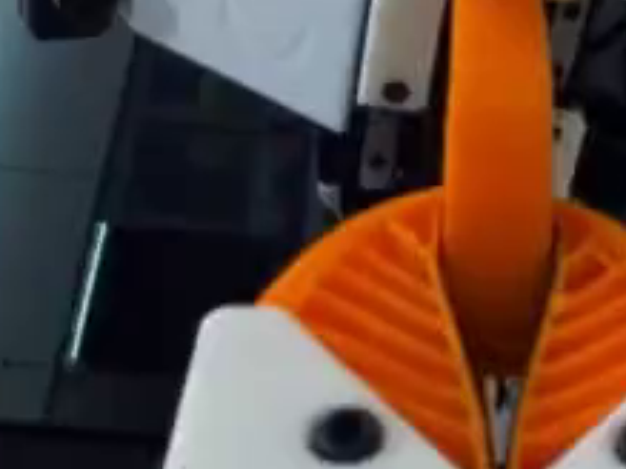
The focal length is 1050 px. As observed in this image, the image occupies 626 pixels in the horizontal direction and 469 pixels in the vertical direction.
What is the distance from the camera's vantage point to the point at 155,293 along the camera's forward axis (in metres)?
3.455

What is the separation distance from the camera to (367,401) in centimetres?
14.5

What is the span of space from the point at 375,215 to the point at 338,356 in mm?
30

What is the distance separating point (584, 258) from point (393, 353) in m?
0.036

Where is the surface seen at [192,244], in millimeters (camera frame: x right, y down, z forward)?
(-380, 27, 3540)

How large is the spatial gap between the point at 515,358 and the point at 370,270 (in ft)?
0.095

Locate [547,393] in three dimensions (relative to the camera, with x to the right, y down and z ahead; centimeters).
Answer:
(3.5, 2.3, 15.3)

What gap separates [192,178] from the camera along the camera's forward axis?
364.1cm

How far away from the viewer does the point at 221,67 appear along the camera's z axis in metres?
0.333

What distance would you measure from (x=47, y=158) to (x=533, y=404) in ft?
11.350

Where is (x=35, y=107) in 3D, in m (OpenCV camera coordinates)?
(-0.885, -0.422, 3.559)

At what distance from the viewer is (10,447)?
1.842 metres

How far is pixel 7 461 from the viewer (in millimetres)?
1833

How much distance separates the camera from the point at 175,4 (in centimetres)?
33.3

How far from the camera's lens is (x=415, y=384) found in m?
0.157

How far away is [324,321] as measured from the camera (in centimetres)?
16.7
